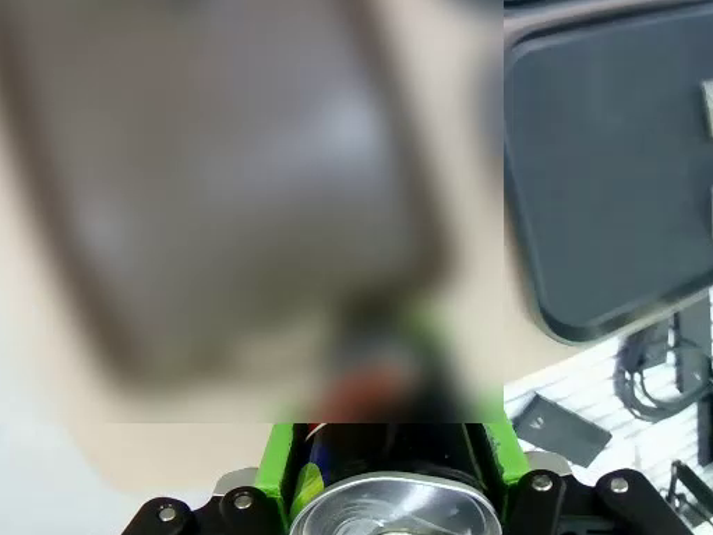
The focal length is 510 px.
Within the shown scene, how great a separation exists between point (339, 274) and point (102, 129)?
0.684ft

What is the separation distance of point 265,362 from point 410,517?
29.5 centimetres

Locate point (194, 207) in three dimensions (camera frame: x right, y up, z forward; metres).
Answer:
(-0.117, 0.043, 0.352)

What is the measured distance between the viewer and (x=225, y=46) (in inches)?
12.62

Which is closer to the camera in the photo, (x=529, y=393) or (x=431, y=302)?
(x=431, y=302)

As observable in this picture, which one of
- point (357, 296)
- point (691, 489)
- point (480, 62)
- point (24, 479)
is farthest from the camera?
point (691, 489)

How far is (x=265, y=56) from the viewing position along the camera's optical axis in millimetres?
325

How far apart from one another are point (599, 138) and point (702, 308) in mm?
390

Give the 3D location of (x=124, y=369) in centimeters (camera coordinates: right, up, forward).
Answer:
(-19.2, -8.4, 38.4)

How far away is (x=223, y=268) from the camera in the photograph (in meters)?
0.366

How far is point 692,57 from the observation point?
341mm

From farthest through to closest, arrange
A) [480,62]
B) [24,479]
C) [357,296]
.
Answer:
[24,479]
[357,296]
[480,62]

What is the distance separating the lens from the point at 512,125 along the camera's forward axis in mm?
351

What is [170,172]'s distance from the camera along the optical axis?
34.3 centimetres

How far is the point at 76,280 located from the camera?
35.9 centimetres

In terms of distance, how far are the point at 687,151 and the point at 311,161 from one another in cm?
31.8

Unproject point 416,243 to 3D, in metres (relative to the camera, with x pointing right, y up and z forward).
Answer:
(0.044, 0.018, 0.372)

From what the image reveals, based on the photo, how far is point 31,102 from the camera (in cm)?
31.7

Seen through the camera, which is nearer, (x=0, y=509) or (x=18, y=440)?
(x=18, y=440)

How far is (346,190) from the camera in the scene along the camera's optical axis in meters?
0.357

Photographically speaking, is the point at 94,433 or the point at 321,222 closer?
the point at 321,222

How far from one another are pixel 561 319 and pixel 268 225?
250 millimetres

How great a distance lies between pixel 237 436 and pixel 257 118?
0.262 metres
